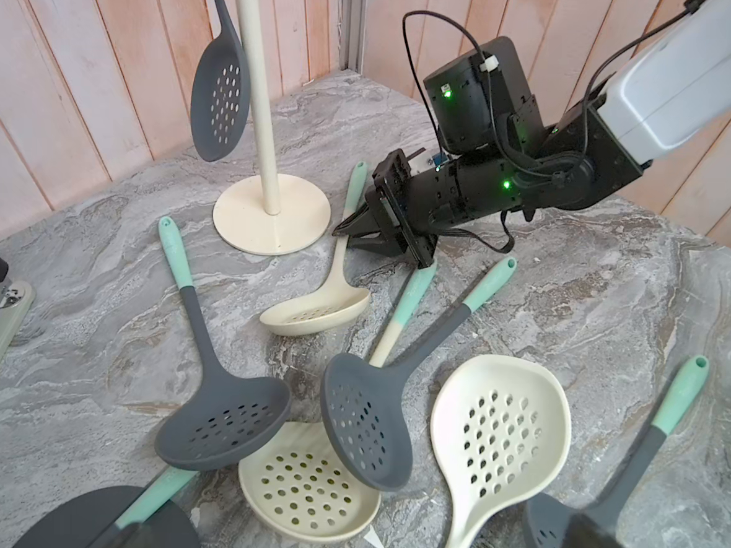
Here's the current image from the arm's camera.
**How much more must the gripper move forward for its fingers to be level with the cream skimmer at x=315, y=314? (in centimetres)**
I'd say 29.9 cm.

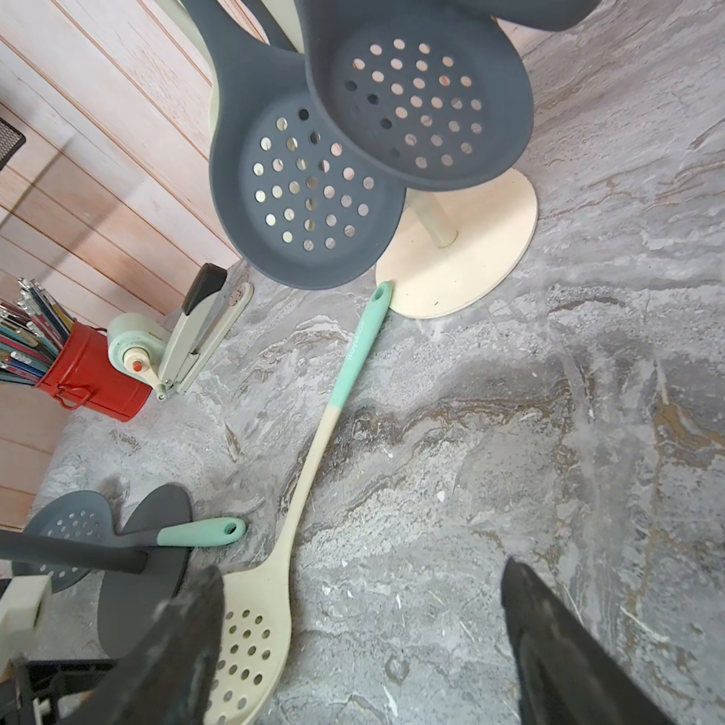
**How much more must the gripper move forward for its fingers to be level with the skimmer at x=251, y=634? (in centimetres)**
I'd say 10.3 cm.

